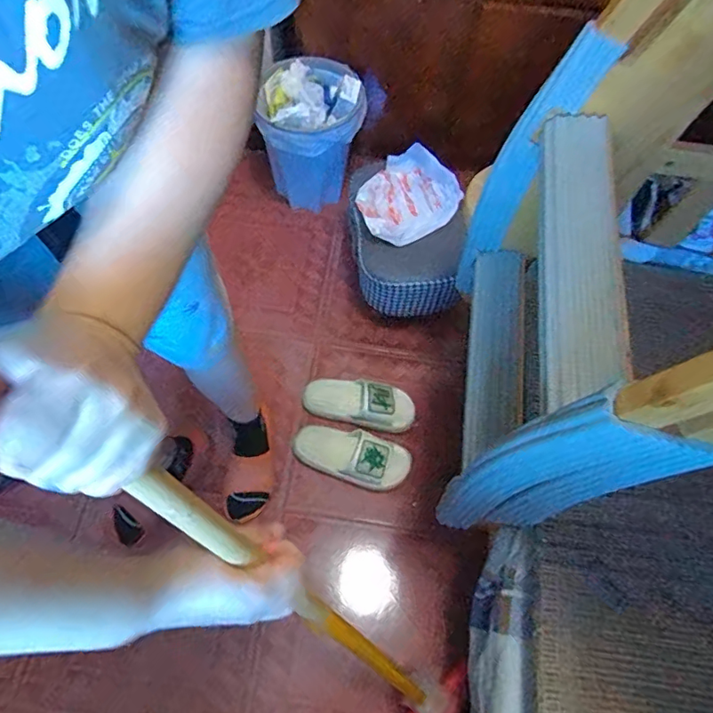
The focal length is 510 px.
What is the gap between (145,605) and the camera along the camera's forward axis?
0.324 metres

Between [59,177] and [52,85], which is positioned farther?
[59,177]

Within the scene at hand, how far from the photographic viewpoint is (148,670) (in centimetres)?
92.5

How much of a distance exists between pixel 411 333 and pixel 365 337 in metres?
0.110

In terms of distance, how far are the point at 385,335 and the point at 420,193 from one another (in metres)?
0.336

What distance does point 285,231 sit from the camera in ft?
4.413

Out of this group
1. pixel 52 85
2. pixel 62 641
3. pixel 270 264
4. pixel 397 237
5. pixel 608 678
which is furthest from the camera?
pixel 270 264

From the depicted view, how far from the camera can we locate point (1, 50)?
177 mm

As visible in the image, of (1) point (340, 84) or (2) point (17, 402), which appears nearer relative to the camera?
(2) point (17, 402)

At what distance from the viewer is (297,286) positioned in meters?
1.282

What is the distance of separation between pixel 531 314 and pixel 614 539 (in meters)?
0.346

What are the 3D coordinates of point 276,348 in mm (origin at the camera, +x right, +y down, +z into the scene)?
(-188, -18, 1195)

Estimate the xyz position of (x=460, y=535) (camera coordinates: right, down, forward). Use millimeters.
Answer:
(205, 355, 1012)

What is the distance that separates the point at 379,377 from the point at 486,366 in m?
0.425

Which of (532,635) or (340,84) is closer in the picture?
(532,635)

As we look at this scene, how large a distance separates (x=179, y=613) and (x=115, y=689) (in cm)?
76.5

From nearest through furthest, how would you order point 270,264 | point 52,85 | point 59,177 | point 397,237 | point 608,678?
point 52,85, point 59,177, point 608,678, point 397,237, point 270,264

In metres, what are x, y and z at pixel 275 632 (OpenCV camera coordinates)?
(-0.152, 0.514, 0.951)

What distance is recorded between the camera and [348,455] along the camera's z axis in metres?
1.066

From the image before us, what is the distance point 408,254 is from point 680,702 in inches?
33.35

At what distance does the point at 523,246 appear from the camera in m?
0.809

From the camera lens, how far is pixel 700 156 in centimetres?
72.2

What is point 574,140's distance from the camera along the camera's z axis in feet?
2.029
